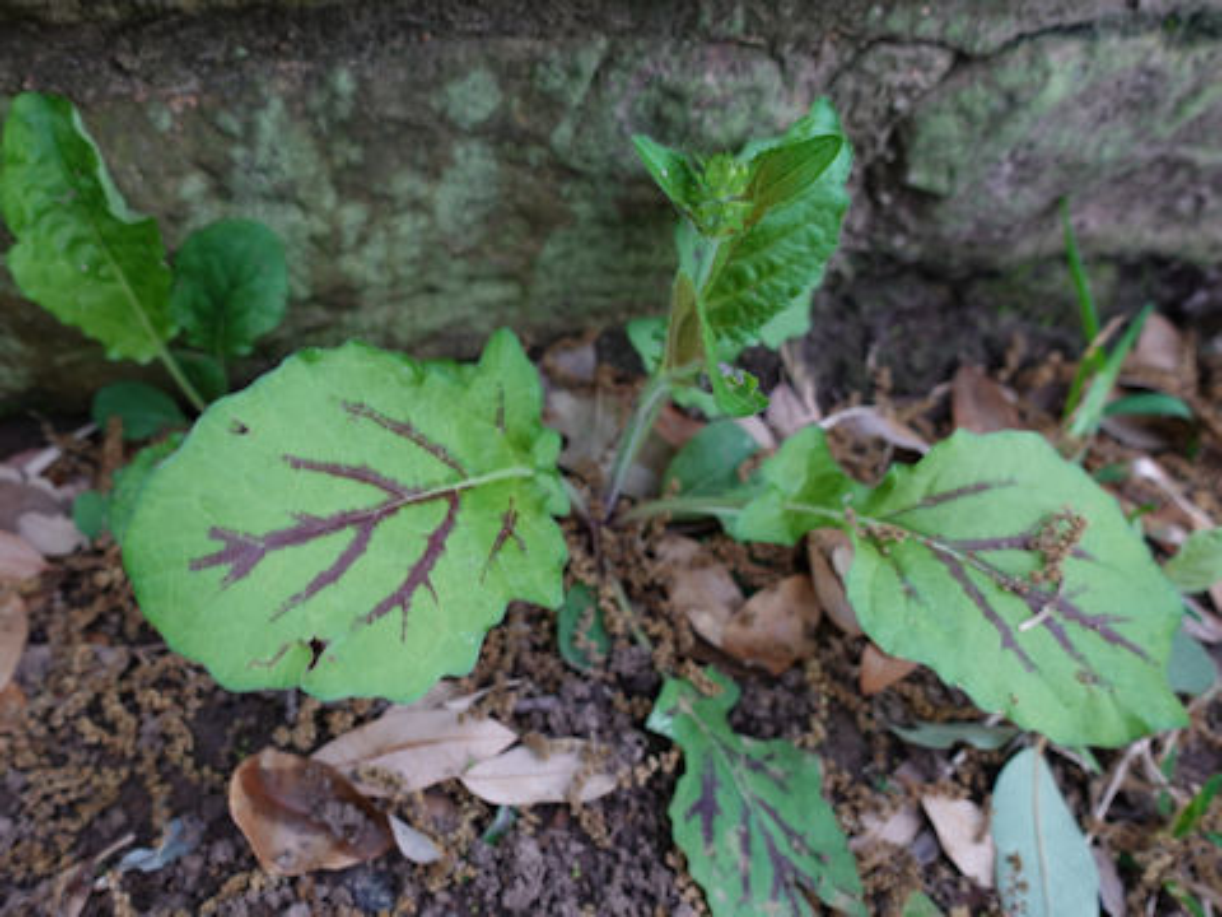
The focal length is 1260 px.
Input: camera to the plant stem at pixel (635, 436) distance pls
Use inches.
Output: Somewhere near 12.6in.
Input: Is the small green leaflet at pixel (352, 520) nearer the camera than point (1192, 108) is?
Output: Yes.
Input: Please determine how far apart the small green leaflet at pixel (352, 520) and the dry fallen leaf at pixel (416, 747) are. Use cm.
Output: I'd say 6.1cm.
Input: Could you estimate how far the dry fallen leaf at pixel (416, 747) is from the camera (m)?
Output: It's about 0.286m away.
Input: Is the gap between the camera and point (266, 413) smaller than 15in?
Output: Yes.
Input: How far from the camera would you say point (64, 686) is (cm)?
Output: Maybe 28.8cm.
